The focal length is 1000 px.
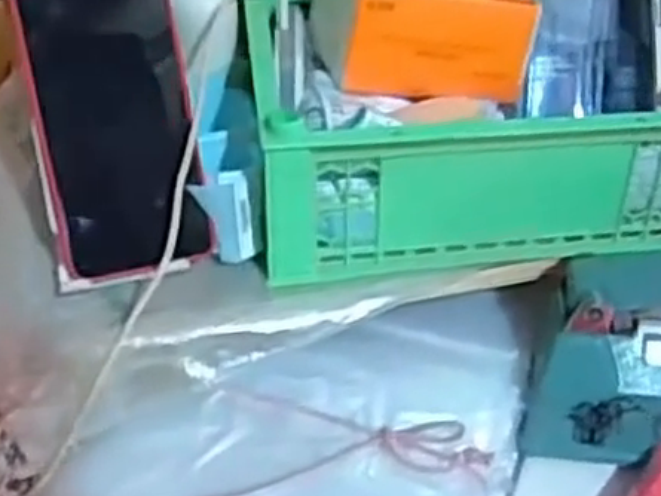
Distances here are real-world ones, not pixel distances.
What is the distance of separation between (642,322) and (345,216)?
0.187 meters

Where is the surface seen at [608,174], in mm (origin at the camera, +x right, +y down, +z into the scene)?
(165, -44, 579)

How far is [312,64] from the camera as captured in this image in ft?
2.143

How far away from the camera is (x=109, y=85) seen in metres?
0.546

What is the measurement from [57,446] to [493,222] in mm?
271

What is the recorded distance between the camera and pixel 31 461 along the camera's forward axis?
1.788ft

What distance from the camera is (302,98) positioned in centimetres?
60.5

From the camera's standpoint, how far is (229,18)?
0.640m

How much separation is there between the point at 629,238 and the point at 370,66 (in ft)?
0.631

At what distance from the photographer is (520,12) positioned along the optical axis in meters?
0.599

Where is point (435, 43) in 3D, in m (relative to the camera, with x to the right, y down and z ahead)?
(0.064, -0.124, 0.598)

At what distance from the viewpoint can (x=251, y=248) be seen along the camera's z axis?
580 millimetres

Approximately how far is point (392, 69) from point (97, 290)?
0.700ft

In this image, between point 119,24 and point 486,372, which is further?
point 486,372

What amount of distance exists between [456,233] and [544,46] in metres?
0.173

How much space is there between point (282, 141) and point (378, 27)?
111 mm

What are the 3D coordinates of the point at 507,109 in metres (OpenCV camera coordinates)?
(0.117, -0.092, 0.650)

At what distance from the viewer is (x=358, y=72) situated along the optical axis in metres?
0.603
